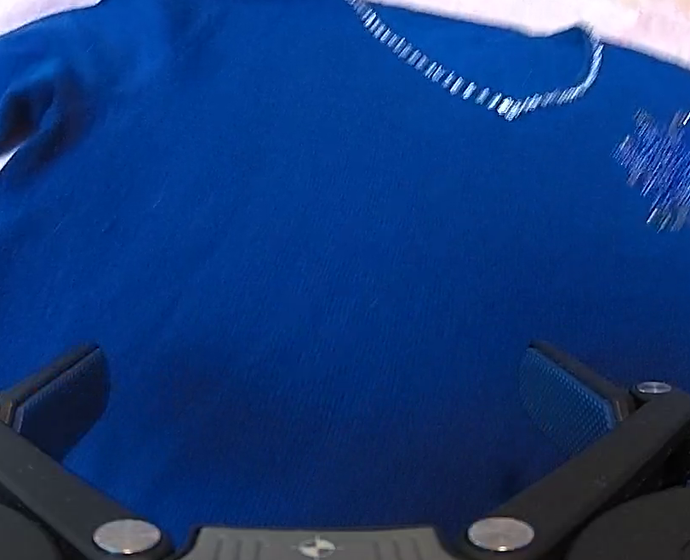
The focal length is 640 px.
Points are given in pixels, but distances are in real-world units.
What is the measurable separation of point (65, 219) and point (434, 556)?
195 mm

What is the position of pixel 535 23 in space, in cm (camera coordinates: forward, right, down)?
(41.9, 14.0, -18.1)

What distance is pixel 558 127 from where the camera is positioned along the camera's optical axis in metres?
0.311

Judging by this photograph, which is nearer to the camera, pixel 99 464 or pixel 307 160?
pixel 99 464

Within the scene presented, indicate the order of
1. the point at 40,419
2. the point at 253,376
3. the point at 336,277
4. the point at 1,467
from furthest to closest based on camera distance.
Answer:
the point at 336,277
the point at 253,376
the point at 40,419
the point at 1,467

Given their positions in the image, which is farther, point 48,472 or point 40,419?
point 40,419

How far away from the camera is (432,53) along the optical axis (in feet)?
1.150

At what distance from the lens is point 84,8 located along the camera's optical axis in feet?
1.118

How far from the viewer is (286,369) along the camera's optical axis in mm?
188

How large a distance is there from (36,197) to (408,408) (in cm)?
15.2

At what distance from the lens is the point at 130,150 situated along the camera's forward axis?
0.819 ft

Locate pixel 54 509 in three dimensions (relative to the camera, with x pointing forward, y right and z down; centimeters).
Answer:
(6.7, -3.4, 2.8)

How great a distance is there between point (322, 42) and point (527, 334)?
216 millimetres

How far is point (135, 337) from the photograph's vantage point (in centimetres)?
18.7

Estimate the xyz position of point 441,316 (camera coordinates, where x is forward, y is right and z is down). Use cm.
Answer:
(21.1, 3.2, 1.2)

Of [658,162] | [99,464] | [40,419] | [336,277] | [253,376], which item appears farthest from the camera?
[658,162]

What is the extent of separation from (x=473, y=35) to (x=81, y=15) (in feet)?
0.800

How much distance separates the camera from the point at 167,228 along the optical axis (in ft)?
0.728

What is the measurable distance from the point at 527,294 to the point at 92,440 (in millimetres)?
152

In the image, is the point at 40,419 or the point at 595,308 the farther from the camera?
the point at 595,308

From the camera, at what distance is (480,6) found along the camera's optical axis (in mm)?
424

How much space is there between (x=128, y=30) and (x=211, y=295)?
19.4 cm

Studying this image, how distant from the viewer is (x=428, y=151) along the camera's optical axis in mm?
277
